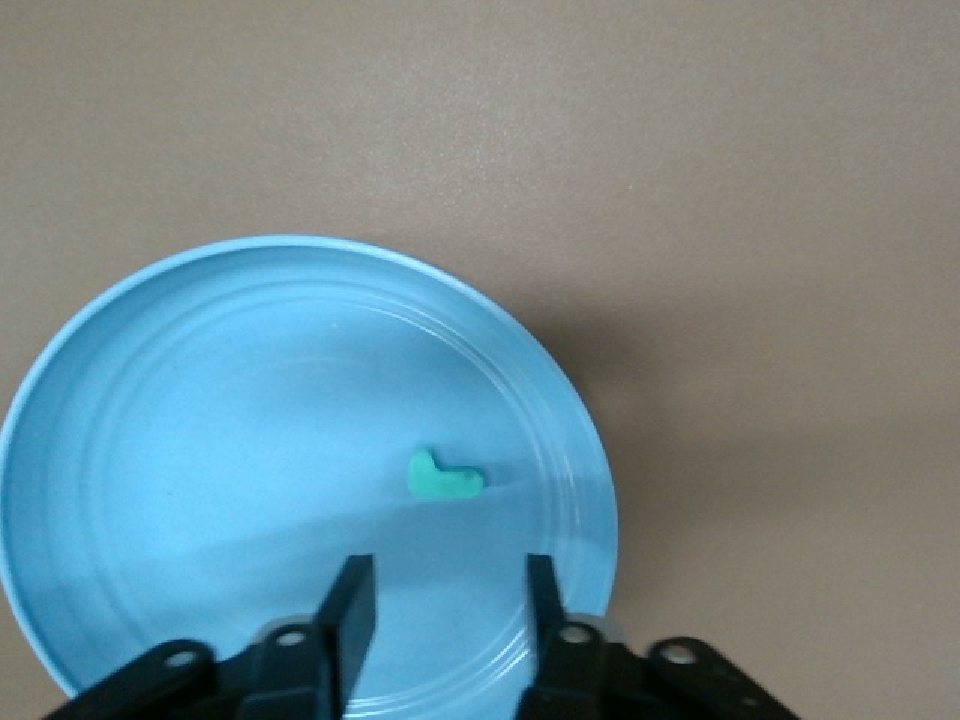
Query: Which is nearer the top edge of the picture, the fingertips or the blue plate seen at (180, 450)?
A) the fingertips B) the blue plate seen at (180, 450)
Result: B) the blue plate seen at (180, 450)
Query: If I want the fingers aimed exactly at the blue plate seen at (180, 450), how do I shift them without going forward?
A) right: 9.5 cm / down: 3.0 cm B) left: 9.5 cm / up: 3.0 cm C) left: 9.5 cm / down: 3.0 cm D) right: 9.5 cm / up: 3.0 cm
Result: B) left: 9.5 cm / up: 3.0 cm
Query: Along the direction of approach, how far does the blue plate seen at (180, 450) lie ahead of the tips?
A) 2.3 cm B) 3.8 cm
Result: B) 3.8 cm
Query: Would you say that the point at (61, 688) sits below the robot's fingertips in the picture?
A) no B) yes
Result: B) yes
